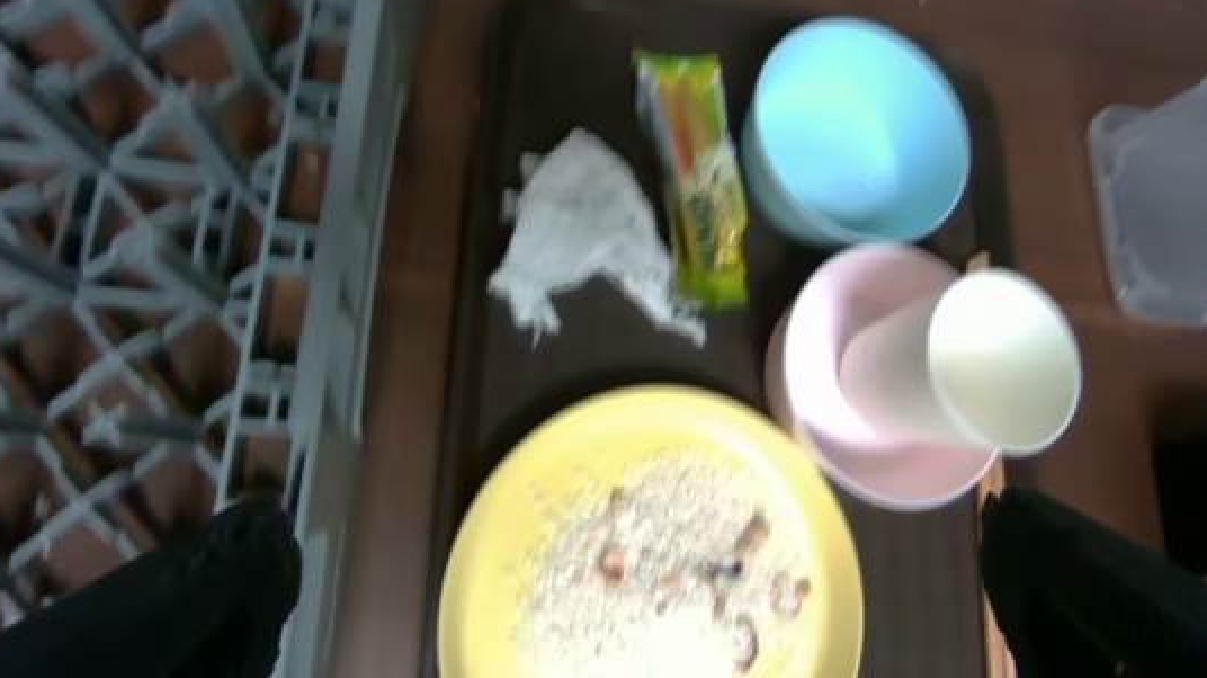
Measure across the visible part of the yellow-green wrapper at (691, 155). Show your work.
Actual size ≈ 13.4 cm
Endpoints: (673, 57), (721, 307)
Size in pixels = √((721 - 673)² + (307 - 57)²) = 255 px
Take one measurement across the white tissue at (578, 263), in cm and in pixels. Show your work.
Actual size ≈ 7.9 cm
Endpoints: (502, 297), (654, 230)
Size in pixels = √((654 - 502)² + (297 - 230)²) = 166 px
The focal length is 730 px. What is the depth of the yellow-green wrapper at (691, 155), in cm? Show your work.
Depth = focal length · actual size / size in pixels = 730 · 13.4 / 255 = 38.4 cm
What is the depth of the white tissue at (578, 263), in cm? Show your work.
Depth = focal length · actual size / size in pixels = 730 · 7.9 / 166 = 34.7 cm
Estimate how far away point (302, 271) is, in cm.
30.5
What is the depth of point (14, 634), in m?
0.064
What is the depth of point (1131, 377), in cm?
42.6
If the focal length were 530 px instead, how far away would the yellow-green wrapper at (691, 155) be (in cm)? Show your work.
Depth = focal length · actual size / size in pixels = 530 · 13.4 / 255 = 27.9 cm
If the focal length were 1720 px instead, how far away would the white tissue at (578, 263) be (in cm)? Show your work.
Depth = focal length · actual size / size in pixels = 1720 · 7.9 / 166 = 81.9 cm
